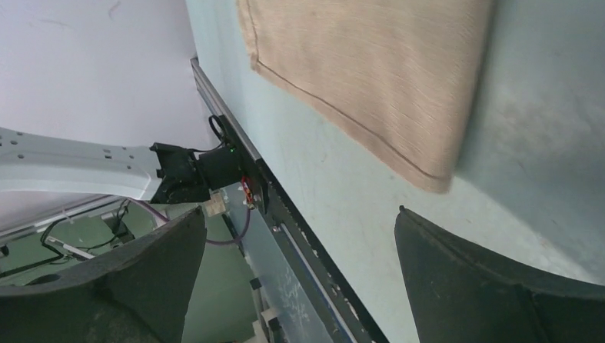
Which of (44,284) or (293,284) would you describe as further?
(293,284)

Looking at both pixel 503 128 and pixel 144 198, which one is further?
pixel 144 198

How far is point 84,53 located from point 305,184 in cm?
54.4

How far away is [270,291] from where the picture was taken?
805 millimetres

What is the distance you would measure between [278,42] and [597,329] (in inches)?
10.42

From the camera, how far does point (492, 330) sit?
0.238 feet

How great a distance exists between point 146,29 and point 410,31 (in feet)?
2.108

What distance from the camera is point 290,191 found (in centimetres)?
39.4

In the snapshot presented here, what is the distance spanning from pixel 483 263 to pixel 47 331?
96mm

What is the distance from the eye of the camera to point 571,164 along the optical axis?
0.107 meters

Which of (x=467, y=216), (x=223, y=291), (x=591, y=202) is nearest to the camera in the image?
(x=591, y=202)

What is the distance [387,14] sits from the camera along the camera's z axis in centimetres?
15.5

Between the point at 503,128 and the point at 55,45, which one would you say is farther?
the point at 55,45

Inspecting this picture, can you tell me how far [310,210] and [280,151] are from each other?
0.076 m

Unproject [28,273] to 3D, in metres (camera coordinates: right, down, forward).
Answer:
(-0.669, 0.249, 0.800)

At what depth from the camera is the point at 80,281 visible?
0.227ft

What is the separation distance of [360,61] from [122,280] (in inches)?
6.22

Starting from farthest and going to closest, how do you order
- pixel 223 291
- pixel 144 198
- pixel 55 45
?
pixel 223 291, pixel 55 45, pixel 144 198

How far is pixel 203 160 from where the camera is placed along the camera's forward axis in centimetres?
51.3

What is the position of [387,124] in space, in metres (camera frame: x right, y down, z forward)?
(0.045, -0.025, 0.176)

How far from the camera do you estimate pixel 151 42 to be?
2.164 ft

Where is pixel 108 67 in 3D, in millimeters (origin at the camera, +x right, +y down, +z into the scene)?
(-381, -204, 647)

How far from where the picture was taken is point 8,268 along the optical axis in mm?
779
